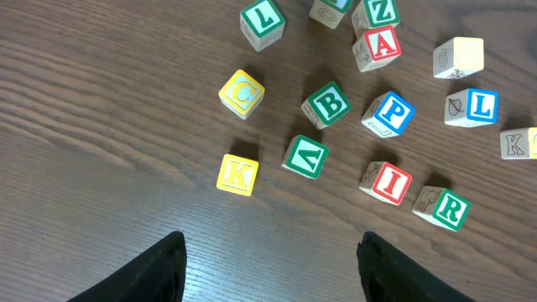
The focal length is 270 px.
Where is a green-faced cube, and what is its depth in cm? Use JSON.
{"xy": [306, 153], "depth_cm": 23.5}
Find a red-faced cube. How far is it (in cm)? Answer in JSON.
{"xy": [384, 181], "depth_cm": 24.0}
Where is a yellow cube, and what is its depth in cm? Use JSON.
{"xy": [241, 93], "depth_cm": 23.3}
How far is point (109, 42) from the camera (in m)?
0.256
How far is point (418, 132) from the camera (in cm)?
27.7
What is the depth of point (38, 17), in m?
0.252
